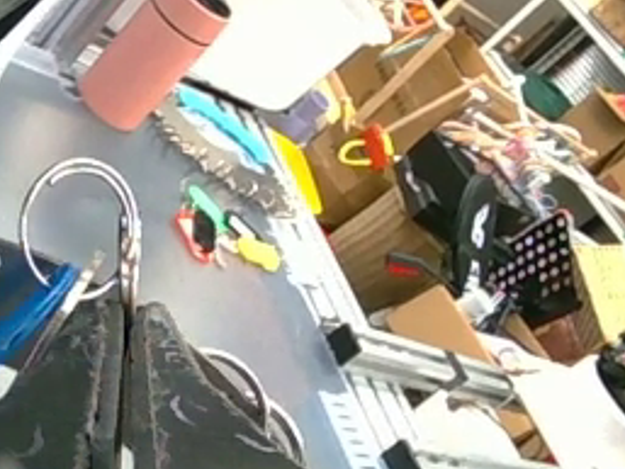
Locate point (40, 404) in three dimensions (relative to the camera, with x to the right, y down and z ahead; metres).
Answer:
(-0.028, 0.018, 0.096)

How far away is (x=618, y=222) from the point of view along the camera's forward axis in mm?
3751

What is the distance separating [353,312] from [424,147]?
79.06 inches

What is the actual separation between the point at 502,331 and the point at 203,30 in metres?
2.175

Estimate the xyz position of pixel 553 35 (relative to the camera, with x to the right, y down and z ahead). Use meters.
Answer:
(1.100, -0.934, 4.643)

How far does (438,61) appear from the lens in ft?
12.401

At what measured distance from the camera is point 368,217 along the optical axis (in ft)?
9.356

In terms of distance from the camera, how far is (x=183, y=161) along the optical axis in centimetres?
84.1

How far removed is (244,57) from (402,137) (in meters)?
2.224

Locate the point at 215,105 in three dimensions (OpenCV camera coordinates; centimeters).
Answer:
(-10.2, -13.4, 98.0)

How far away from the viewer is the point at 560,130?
3949 mm

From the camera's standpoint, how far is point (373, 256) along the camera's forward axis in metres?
2.790

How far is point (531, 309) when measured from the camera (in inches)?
109.94

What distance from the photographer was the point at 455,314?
7.641 ft

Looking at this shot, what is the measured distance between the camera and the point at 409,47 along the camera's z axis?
4000 mm

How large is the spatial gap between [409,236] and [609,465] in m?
1.833

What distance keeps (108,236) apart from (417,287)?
2.008 meters

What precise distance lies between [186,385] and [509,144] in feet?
10.474
